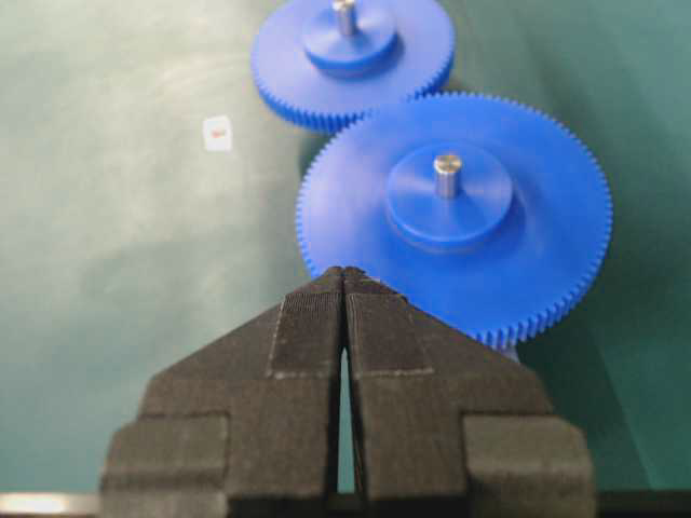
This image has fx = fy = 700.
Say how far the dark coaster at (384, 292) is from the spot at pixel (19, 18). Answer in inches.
Dark coaster not found
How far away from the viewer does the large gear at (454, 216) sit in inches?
Roughly 12.4 inches
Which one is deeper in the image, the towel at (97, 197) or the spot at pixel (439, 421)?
No towel visible
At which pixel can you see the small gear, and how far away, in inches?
(351, 55), 15.0 inches
